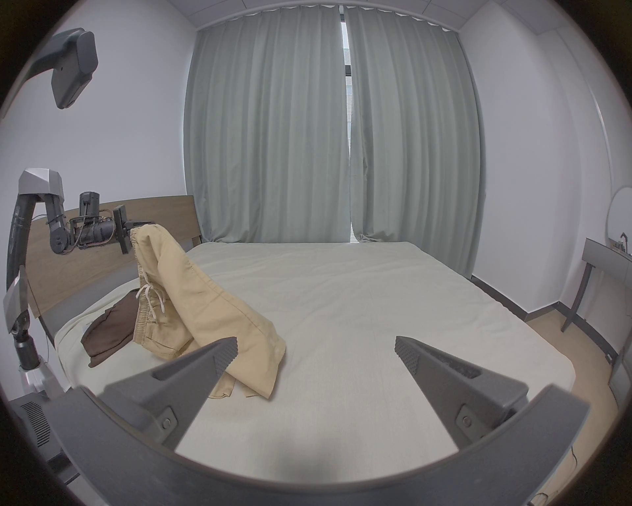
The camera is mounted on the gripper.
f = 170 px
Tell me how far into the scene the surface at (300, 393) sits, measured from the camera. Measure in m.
0.293 m
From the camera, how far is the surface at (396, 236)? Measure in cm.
143.5 cm
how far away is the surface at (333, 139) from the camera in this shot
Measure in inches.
47.7 in
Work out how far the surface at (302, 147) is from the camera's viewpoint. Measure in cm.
123.7 cm
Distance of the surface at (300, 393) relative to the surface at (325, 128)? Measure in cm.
157.5 cm
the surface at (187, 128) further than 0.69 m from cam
yes
